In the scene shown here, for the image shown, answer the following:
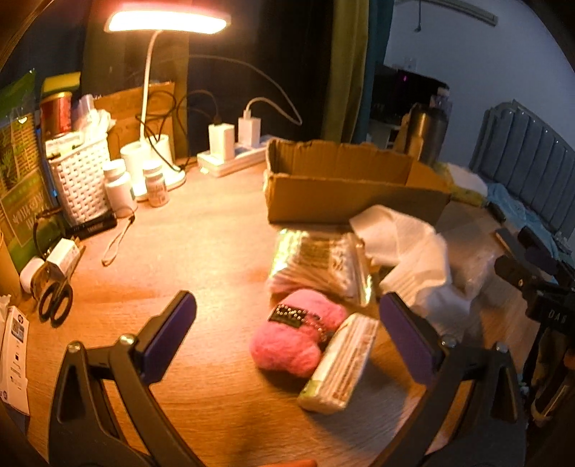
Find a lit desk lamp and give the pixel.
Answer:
(165, 25)

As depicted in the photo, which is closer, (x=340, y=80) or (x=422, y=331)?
(x=422, y=331)

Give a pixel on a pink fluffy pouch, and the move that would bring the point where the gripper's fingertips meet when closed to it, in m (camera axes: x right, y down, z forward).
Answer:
(291, 338), offset (0.004, 0.033, -0.002)

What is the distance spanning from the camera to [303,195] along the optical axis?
0.237 metres

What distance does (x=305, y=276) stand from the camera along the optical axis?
182 millimetres

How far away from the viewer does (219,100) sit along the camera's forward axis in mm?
595

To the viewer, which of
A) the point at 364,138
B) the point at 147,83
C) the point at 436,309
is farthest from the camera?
the point at 364,138

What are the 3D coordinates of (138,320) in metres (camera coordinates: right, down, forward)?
(-0.129, 0.078, 0.150)

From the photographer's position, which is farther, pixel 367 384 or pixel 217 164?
pixel 217 164

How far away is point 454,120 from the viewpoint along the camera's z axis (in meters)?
1.338

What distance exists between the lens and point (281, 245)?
20.4 cm

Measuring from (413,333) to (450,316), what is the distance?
0.441 ft

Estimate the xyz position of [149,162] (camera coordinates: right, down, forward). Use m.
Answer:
(-0.187, -0.095, 0.249)

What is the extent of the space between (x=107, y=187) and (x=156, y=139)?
120 millimetres

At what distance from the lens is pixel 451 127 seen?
4.571 ft

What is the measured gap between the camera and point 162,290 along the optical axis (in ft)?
0.586

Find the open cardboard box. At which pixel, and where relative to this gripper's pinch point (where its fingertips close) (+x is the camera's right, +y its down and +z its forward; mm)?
(344, 194), offset (66, -77, 107)

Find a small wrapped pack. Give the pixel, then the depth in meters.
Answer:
[340,363], 0.105 meters

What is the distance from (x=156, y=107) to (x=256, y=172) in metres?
0.226

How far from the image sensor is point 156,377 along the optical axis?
2.37 inches

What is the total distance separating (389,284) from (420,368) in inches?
3.99
